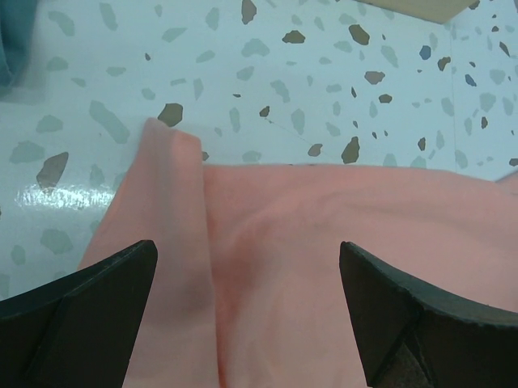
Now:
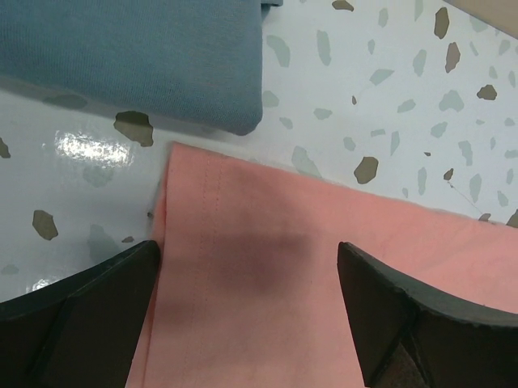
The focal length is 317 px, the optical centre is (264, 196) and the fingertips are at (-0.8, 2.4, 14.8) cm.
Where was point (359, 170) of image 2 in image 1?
[163, 115]
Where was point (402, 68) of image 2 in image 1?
[195, 25]
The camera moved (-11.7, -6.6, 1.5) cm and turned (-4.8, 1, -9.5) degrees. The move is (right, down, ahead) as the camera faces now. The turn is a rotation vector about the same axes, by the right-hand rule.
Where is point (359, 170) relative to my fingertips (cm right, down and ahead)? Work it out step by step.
In image 1: (163, 115)
Lens distortion: small
With the camera's turn undone = (163, 115) rotated by (4.8, -1, 9.5) degrees = (172, 69)
Parallax in x = 172 - 359 = -187 px
Pixels from centre = 172 - 264 = -92 px
Depth = (focal length × move right - pixels from centre × move ahead) / parallax = (317 × (-11.7) - (-92) × 1.5) / (-187) = (-3708.9 - (-138)) / (-187) = -3570.9 / (-187) = 19.1 cm
Right of the camera = (x - centre x) × depth / focal length = (359 - 264) × 19.1 / 317 = 5.7 cm
Down from the camera = (y - centre y) × depth / focal length = (170 - 196) × 19.1 / 317 = -1.6 cm
Offset = (right, down, depth) - fingertips = (5.7, -1.6, 19.1) - (-0.8, 2.4, 14.8) = (6.5, -4.0, 4.3) cm
Between the fingers? no
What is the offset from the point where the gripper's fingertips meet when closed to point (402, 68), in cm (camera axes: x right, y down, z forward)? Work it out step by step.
In image 1: (195, 25)
Lens distortion: small
With the camera's turn undone = (195, 25) rotated by (4.8, -1, 9.5) degrees = (219, -22)
Parallax in x = 219 - 402 = -183 px
Pixels from centre = 219 - 264 = -45 px
Depth = (focal length × move right - pixels from centre × move ahead) / parallax = (317 × (-11.7) - (-45) × 1.5) / (-183) = (-3708.9 - (-67.5)) / (-183) = -3641.4 / (-183) = 19.9 cm
Right of the camera ≈ 8.8 cm
Down from the camera ≈ -8.2 cm
Offset = (right, down, depth) - fingertips = (8.8, -8.2, 19.9) - (-0.8, 2.4, 14.8) = (9.6, -10.6, 5.1) cm
Between the fingers? no
